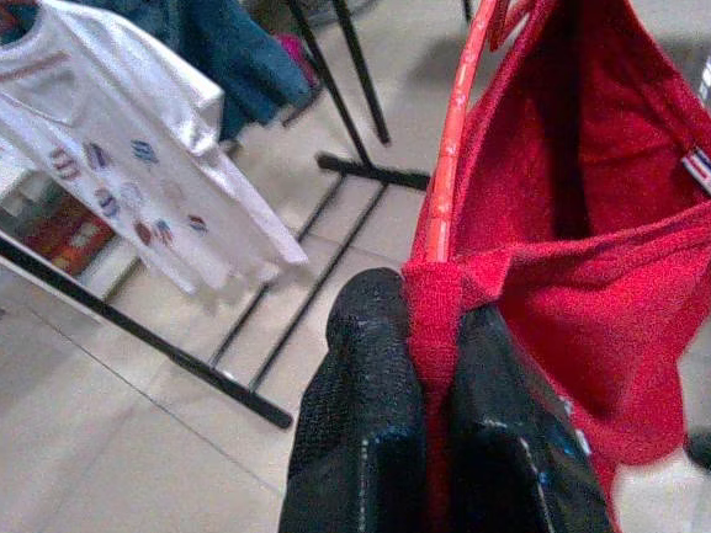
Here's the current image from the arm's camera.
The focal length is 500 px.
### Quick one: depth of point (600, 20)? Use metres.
It's roughly 0.154 metres from the lens.

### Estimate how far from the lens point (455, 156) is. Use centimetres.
Approximately 8.3 centimetres.

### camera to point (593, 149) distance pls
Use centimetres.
That's 17.7 centimetres.

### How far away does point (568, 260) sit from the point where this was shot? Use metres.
0.104 metres or so.

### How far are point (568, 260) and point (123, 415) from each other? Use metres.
Roughly 1.257 metres in a straight line.

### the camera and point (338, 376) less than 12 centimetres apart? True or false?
true

